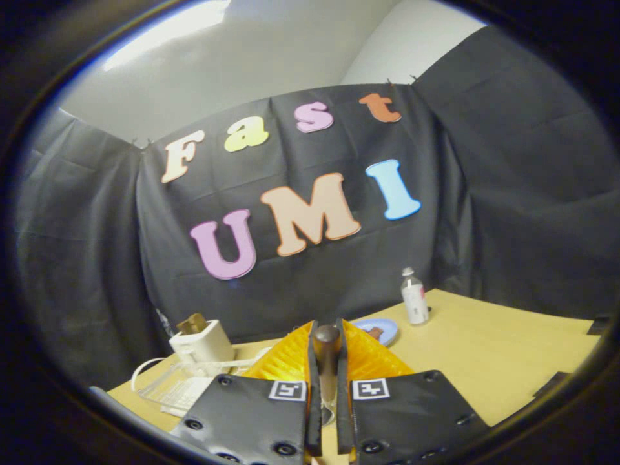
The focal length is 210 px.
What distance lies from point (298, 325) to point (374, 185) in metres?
0.744

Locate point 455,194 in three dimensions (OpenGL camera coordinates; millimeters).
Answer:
(640, 203, -765)

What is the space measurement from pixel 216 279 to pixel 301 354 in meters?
0.829

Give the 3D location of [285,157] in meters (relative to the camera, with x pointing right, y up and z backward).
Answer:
(-0.114, 0.384, -0.895)

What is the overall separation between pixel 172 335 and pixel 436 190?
1.443 m

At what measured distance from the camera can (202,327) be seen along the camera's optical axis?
493 mm

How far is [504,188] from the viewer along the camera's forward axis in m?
0.569

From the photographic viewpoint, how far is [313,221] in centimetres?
84.2

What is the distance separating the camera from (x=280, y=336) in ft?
2.556

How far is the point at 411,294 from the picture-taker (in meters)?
0.479

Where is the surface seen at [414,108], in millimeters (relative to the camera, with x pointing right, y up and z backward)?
(552, 804, -865)

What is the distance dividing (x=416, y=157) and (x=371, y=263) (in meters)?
0.611

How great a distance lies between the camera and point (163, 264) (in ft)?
2.625

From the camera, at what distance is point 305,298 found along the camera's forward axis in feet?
2.625

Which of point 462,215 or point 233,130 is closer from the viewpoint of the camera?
point 462,215

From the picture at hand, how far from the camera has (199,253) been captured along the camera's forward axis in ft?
2.705

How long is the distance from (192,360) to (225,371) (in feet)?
0.301

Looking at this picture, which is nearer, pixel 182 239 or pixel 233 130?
pixel 182 239

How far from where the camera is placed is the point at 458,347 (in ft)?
0.991

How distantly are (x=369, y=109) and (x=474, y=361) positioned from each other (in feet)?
4.142

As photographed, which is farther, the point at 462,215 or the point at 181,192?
the point at 181,192
